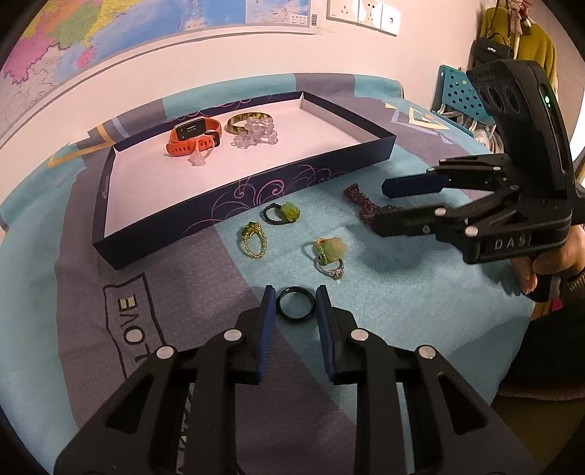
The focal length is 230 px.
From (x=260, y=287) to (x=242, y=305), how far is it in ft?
0.05

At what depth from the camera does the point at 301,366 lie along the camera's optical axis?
0.10 metres

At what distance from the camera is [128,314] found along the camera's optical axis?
0.360ft

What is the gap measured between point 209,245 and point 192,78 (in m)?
0.32

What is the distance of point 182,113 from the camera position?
0.30 m

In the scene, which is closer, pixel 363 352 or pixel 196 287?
pixel 363 352

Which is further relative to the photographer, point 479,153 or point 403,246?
point 479,153

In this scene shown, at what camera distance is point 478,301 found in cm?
12.5

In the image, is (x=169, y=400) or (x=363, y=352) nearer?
(x=169, y=400)

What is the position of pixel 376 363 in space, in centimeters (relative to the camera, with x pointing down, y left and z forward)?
(4.2, -2.7, 6.2)

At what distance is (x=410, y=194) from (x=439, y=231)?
7.3 centimetres

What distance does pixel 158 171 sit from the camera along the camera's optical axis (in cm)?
20.4

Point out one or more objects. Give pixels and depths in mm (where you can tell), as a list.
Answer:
- pale stone ring (329, 251)
- clear bead bracelet (258, 133)
- black ring (295, 303)
- tray (252, 197): 164 mm
- orange watch (194, 136)

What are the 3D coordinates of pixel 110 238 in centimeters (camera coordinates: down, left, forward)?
(0.1, 12.0, 11.1)

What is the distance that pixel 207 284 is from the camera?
5.18 inches

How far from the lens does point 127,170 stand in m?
0.21

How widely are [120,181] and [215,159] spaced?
11.9 centimetres

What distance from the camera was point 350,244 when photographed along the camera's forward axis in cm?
15.7
